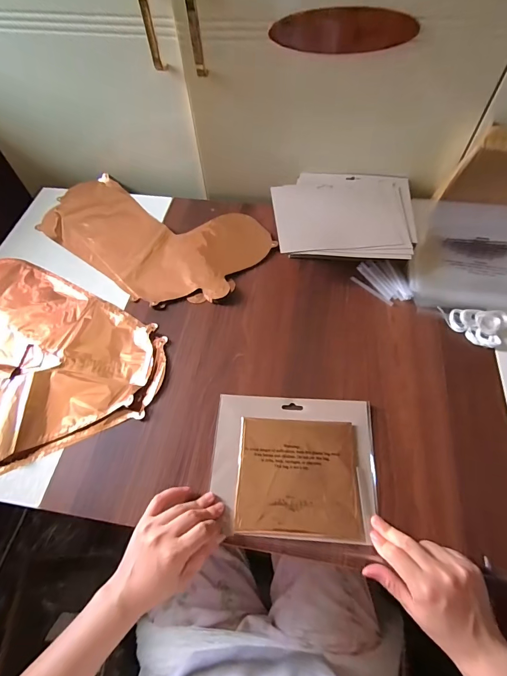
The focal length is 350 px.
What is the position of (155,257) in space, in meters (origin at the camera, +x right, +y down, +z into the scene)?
(-0.174, -0.143, 0.614)

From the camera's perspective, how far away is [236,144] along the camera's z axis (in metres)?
0.65

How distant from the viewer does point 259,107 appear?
60.0 centimetres

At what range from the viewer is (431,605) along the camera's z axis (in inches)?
12.45

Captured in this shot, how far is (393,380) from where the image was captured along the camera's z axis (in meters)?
0.48

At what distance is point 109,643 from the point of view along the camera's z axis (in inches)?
12.73

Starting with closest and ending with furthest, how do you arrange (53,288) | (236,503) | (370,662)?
(236,503)
(370,662)
(53,288)

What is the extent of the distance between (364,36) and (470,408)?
1.694 feet

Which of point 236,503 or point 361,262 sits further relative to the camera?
point 361,262

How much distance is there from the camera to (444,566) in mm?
333

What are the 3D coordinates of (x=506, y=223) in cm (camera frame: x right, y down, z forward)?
(44.9, -20.4, 61.6)

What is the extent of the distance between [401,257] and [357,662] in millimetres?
560

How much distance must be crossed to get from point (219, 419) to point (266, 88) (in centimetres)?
54.4

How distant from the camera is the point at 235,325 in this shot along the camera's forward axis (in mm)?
541

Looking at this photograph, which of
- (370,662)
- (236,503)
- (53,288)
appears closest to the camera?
(236,503)

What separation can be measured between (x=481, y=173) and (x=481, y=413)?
37.4 cm

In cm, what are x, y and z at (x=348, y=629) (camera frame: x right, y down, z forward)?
(12.4, 37.9, 45.1)

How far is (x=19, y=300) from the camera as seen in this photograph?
57.9 centimetres

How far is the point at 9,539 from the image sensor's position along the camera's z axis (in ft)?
3.47

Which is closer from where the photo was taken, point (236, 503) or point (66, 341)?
point (236, 503)

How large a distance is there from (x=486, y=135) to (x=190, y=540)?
66.9 centimetres

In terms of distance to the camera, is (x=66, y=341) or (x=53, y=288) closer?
(x=66, y=341)

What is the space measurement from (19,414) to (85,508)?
0.16 metres
